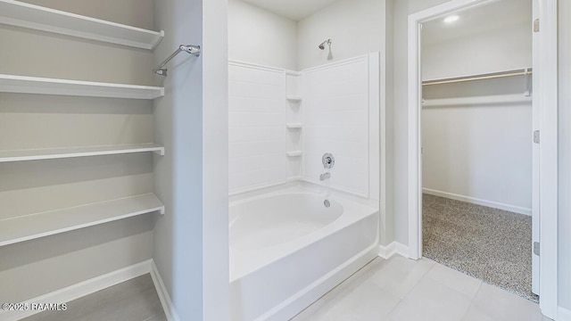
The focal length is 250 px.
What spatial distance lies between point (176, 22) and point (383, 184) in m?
2.05

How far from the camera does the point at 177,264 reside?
150 centimetres

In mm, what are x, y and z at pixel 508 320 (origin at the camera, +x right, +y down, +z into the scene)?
(1389, 995, 1577)

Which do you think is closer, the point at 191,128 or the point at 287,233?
the point at 191,128

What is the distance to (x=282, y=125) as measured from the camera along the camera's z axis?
2941 mm

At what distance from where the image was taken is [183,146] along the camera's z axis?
1.35 m

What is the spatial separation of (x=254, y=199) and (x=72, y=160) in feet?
5.07

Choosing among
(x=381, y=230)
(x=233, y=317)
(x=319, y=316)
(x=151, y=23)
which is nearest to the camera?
(x=233, y=317)

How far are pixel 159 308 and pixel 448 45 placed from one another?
186 inches

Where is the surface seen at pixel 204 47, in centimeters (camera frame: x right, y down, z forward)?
(-34, -48, 108)

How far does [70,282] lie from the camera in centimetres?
178

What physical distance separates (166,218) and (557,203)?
248cm

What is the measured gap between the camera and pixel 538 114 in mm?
1629

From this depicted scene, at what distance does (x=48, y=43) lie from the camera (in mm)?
1628

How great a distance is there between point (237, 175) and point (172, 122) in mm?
1159

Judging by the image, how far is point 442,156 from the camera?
4121mm

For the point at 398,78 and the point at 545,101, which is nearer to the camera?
the point at 545,101

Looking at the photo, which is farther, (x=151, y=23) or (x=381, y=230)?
(x=381, y=230)

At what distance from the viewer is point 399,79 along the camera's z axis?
7.64ft

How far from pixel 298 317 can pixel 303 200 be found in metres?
1.40

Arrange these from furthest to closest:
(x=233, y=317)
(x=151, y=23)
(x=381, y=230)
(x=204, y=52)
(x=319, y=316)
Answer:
1. (x=381, y=230)
2. (x=151, y=23)
3. (x=319, y=316)
4. (x=233, y=317)
5. (x=204, y=52)

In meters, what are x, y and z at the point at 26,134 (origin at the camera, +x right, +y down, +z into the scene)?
(-1.62, -0.16, 1.58)

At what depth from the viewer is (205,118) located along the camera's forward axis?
3.62 feet
